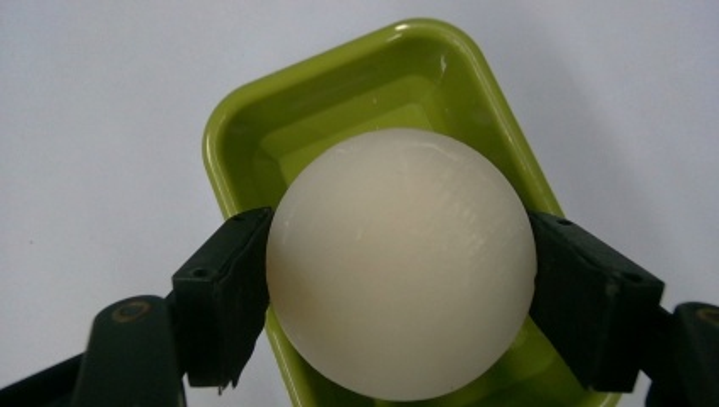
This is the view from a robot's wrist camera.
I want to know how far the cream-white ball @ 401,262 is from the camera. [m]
0.070 m

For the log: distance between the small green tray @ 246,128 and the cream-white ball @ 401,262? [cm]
7.6 cm

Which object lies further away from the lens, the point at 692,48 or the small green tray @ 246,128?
the point at 692,48

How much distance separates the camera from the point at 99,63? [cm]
15.9 cm

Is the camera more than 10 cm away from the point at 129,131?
yes

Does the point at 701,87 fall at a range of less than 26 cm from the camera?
yes

